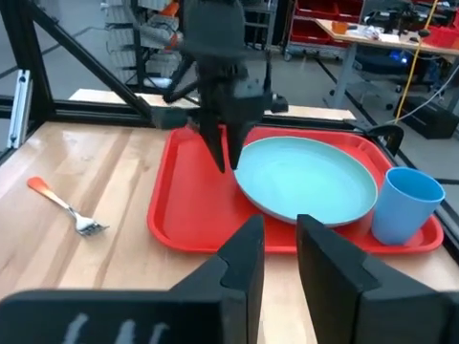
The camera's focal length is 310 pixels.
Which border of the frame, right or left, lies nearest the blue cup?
right
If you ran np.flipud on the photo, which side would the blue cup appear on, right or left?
right
